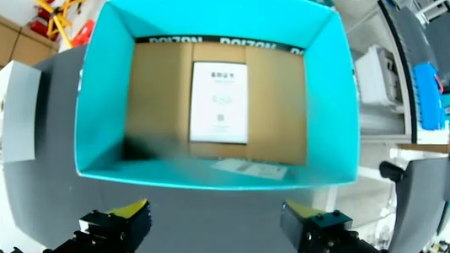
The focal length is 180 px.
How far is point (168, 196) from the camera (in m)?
0.350
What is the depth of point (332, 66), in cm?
24.8
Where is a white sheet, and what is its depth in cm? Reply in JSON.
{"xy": [219, 103], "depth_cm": 34.7}
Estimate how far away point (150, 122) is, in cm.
34.5
